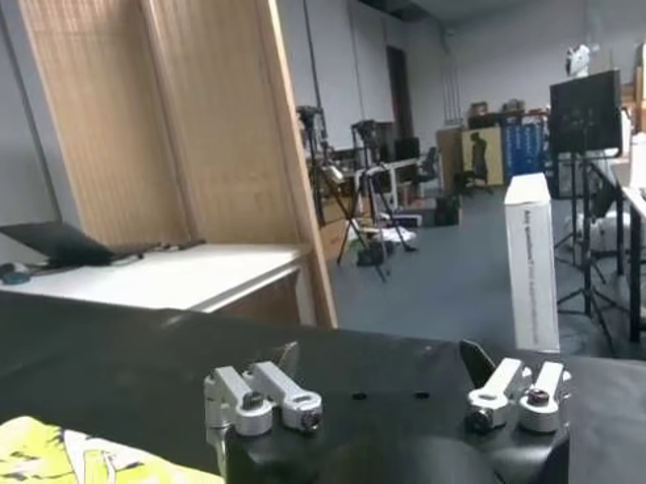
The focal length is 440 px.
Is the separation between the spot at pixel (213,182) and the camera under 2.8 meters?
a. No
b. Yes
b
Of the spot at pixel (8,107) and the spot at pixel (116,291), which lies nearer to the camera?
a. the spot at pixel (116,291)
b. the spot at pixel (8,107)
a
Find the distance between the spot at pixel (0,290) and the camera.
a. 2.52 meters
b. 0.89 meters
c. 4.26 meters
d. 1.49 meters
d
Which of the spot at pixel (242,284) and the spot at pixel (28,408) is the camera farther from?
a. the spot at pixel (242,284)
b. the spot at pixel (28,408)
a
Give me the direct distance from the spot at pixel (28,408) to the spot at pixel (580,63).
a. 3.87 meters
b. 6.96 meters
a
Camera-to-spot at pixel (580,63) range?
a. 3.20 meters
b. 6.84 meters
a
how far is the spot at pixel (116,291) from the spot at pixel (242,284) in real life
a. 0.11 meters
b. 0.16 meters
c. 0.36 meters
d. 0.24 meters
c
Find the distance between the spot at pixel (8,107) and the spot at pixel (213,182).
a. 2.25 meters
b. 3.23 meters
a
